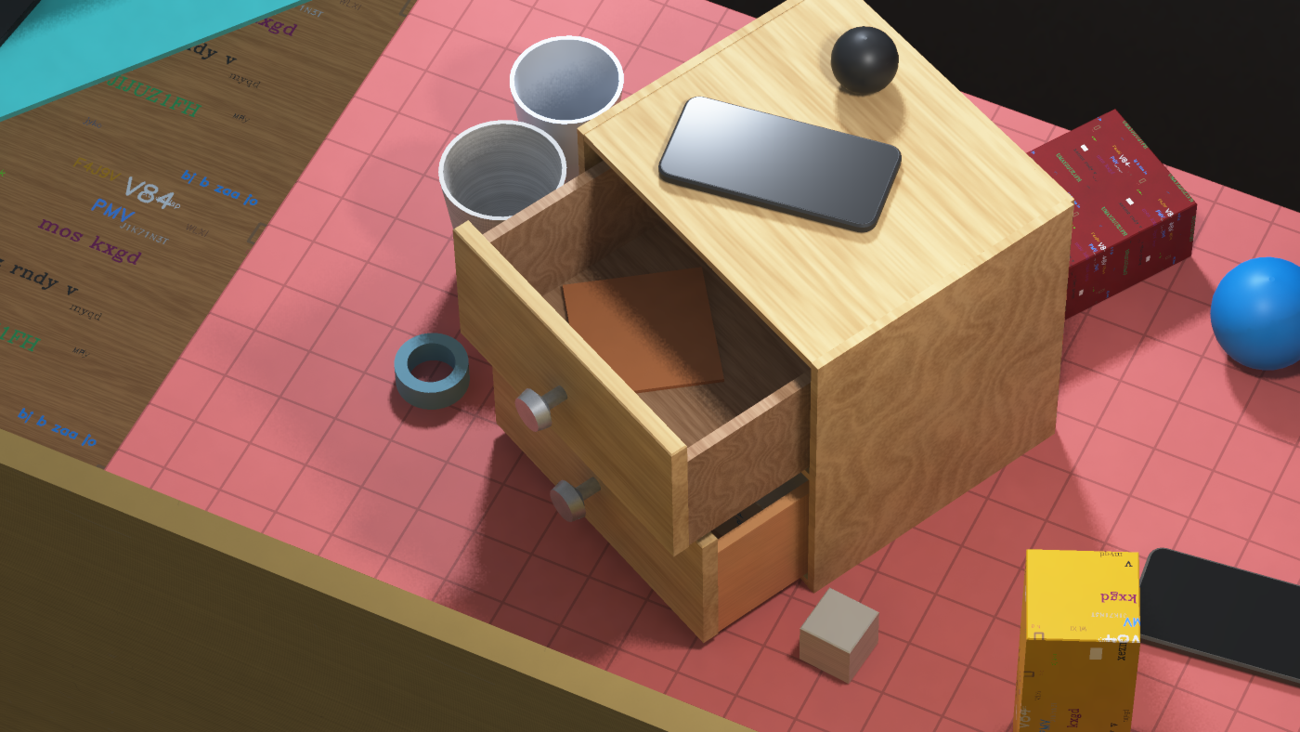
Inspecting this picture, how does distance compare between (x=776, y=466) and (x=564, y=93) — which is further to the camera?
(x=564, y=93)

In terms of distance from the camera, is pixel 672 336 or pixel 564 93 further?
pixel 564 93

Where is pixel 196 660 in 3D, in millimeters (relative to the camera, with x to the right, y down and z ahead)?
(-253, 164, 2820)

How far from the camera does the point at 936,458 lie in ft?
10.606

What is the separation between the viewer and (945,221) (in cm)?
311.9

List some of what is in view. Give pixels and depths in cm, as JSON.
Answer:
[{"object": "box", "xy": [1078, 642], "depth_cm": 299.3}, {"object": "ball", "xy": [1259, 313], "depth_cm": 329.2}]

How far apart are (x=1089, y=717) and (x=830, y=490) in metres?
0.231

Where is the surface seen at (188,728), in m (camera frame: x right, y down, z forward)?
(-0.264, 0.207, 2.888)

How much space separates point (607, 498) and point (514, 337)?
0.142 meters

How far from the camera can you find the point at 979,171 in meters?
3.142

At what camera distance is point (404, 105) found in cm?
349.4

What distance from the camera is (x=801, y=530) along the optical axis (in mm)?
3206

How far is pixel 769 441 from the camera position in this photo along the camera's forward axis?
309.9 centimetres

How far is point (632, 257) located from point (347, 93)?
4.697 ft

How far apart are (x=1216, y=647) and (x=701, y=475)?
373 millimetres

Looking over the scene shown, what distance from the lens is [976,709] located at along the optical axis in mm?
3193

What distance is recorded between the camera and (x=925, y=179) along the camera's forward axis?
3139 mm
